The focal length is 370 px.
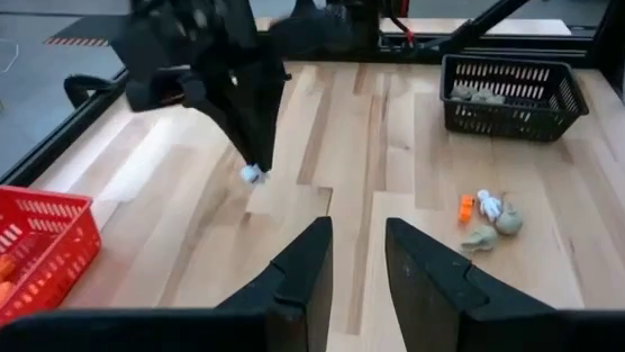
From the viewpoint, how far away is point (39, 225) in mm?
376

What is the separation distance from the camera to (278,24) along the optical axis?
22.9 centimetres

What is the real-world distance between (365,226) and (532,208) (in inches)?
6.63

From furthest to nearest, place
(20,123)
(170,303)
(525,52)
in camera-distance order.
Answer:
(20,123), (525,52), (170,303)

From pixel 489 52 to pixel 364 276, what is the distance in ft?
1.41

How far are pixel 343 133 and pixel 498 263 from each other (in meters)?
0.23

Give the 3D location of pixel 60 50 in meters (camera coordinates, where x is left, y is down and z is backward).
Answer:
(1.869, -0.935, -2.734)

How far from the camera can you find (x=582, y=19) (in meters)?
2.43

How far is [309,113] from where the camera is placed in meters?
0.50

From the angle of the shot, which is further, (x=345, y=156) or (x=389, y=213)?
(x=345, y=156)

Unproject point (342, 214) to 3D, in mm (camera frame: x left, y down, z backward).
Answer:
(-31, 39, -372)

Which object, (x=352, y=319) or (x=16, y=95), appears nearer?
(x=352, y=319)

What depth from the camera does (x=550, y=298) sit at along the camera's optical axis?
11.42 inches

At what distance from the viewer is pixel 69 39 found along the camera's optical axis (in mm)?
2833

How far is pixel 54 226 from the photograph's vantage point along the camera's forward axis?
0.37 metres

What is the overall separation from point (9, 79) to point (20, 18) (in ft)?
3.89

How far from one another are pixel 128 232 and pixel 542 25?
2.367 ft

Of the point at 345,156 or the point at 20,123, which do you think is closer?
the point at 345,156

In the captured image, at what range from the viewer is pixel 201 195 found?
0.41 meters

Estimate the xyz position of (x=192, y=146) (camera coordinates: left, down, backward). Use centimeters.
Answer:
(15.2, -3.7, -46.8)

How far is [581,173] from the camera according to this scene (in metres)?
0.38

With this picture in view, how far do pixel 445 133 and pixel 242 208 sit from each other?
26.1 cm

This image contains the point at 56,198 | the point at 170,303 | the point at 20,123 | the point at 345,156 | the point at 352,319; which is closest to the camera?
the point at 352,319
